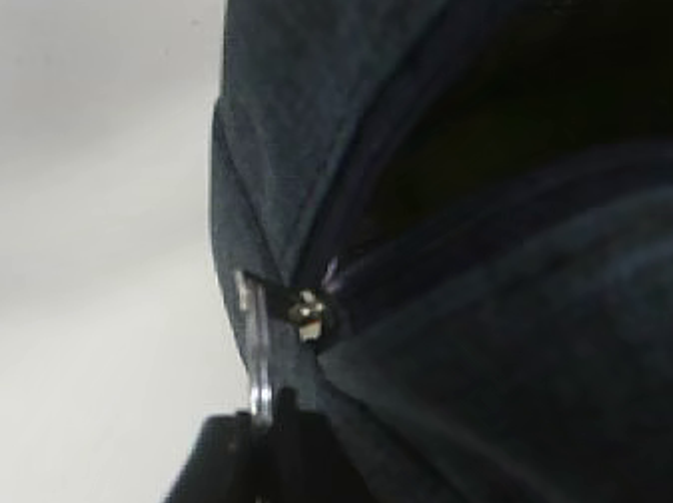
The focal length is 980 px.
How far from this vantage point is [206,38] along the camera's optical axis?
0.998 ft

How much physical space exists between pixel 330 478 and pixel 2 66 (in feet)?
0.774

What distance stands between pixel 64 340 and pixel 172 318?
0.028 meters

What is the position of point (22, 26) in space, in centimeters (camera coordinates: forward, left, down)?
(30.4, 9.9, -7.1)

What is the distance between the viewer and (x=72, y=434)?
237mm

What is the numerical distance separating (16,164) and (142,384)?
0.262ft

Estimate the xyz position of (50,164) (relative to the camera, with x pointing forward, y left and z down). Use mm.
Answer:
(278, 82, -25)

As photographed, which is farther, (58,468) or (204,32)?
(204,32)

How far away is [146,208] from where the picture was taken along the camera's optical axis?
27.1cm

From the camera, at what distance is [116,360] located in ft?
0.811

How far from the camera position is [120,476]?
9.14 inches

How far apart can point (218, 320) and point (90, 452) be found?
0.153 ft

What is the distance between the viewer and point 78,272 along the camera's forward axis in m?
0.260

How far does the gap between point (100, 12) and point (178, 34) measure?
0.027 meters

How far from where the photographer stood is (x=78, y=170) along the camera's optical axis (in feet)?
0.910

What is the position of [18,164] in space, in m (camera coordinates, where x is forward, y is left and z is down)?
(0.277, 0.091, -0.025)

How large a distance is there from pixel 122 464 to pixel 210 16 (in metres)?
0.147

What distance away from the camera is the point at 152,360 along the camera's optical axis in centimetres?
24.8

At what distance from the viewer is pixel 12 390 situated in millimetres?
242
